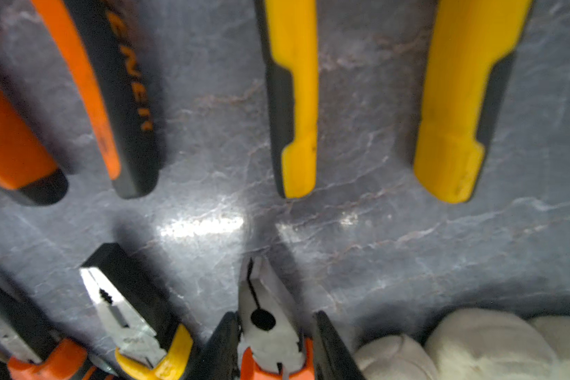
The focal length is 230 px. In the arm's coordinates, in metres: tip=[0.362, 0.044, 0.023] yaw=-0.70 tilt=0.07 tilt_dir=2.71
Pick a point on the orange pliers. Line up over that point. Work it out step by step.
Orange pliers: pixel (271, 338)
Going straight down, the gripper lands at: (273, 327)
Error right in the image ≈ 0.000 m
Error up in the image ≈ -0.001 m
Image right, in the arm's axes = (cos(yaw), sin(yaw)) = (cos(-0.70), sin(-0.70)) = (0.765, -0.644)
Image up, in the arm's axes = (-sin(yaw), cos(yaw)) = (0.644, 0.765)
Move = error right × image right + error up × image up = 0.000 × (0.765, -0.644) + (-0.001) × (0.644, 0.765) = (-0.001, -0.001) m
New position = tip + move = (0.362, 0.044) + (-0.001, -0.001) = (0.361, 0.043) m
Length of the move = √((-0.001)² + (-0.001)²) = 0.001 m
Already lined up (within 0.02 m)? 0.001 < 0.02, so yes
